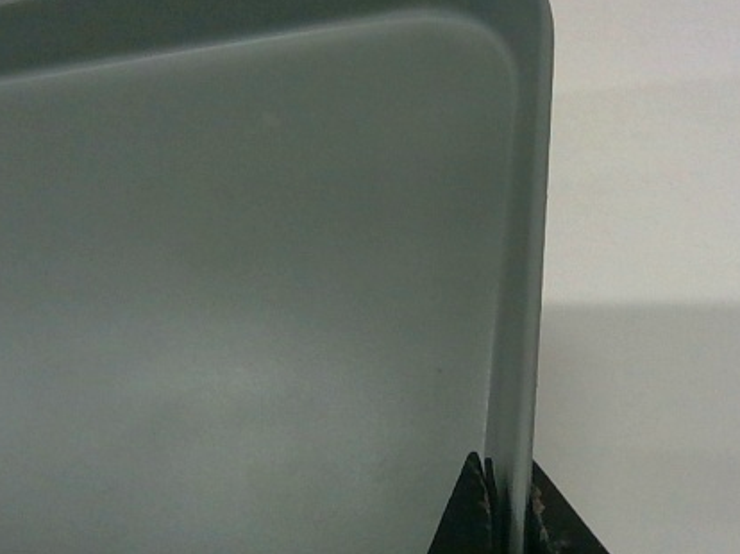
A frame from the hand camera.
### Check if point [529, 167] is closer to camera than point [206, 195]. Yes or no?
yes

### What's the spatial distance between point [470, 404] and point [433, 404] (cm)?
roughly 0.7 centimetres

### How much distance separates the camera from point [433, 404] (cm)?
roughly 11.0 centimetres

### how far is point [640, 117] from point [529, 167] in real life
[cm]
roughly 25.5 centimetres

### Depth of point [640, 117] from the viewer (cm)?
roughly 33.9 centimetres

